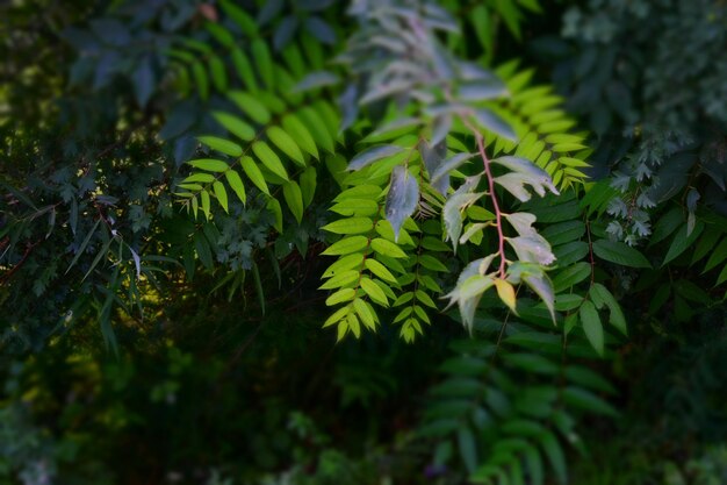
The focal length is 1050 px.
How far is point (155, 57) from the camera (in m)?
0.670
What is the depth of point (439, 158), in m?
0.815
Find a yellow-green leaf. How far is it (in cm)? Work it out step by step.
Pixel: (350, 226)
Edge pixels: (322, 228), (373, 223)
Apparent size = sqrt((373 - 322)^2 + (228 - 223)^2) = 51 px
Actual size ≈ 5.1 cm
Depth = focal length * actual size / apparent size = 1050 * 5.1 / 51 = 105.0 cm
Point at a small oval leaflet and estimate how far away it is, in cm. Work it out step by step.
Pixel: (401, 198)
Edge pixels: (395, 240), (405, 168)
Apparent size = sqrt((405 - 395)^2 + (240 - 168)^2) = 73 px
Actual size ≈ 5.8 cm
Depth = focal length * actual size / apparent size = 1050 * 5.8 / 73 = 83.4 cm
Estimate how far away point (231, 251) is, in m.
1.130
